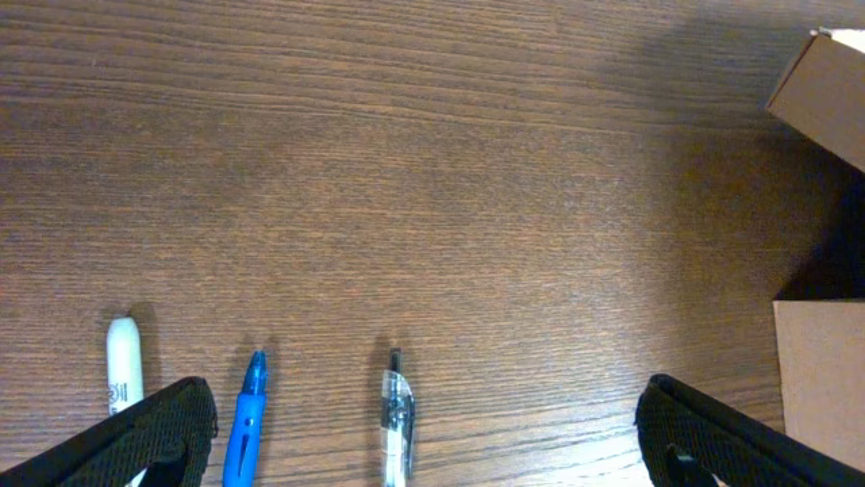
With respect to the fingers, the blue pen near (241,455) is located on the left.
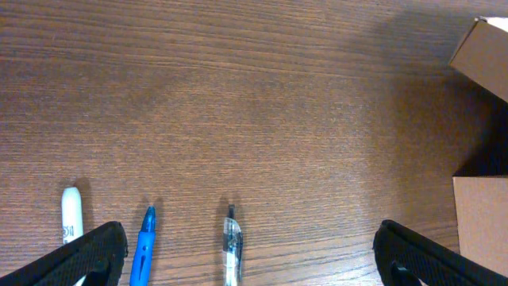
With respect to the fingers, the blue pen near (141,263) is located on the left.
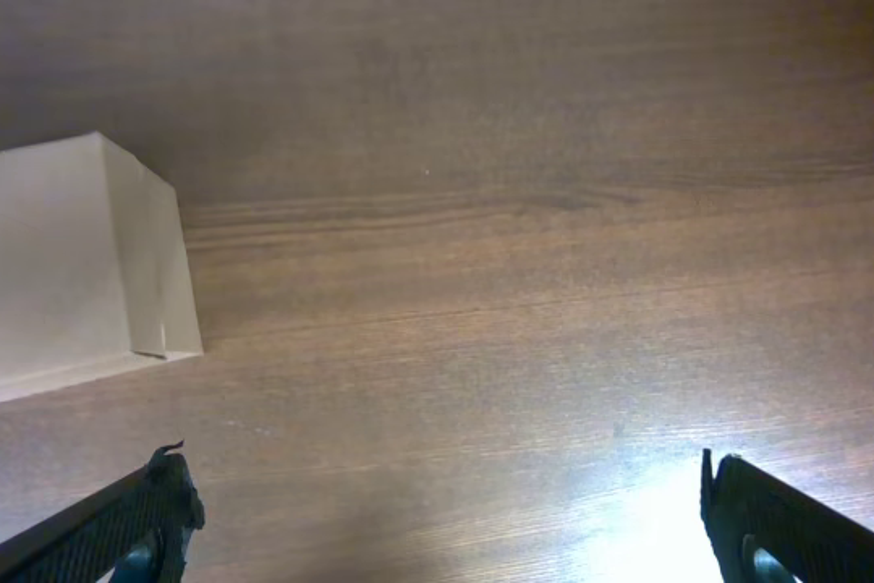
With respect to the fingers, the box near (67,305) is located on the left.
